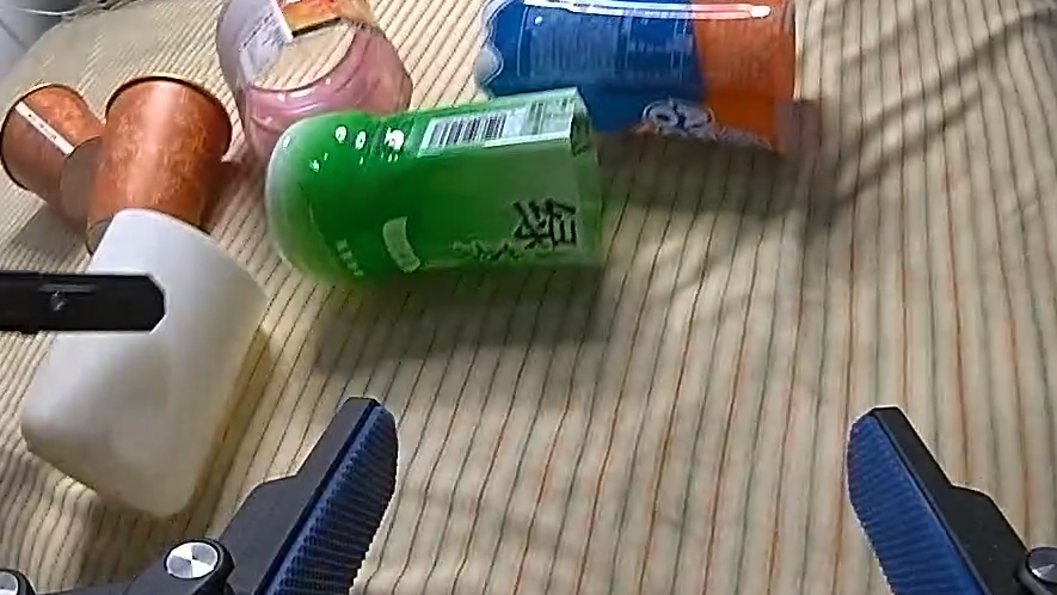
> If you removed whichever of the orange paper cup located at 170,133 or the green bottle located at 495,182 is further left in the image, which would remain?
the green bottle
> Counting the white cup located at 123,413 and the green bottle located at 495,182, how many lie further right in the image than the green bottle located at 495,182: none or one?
none
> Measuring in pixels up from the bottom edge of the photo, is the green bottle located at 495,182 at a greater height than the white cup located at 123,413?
yes
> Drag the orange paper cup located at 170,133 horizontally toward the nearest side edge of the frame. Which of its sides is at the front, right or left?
left
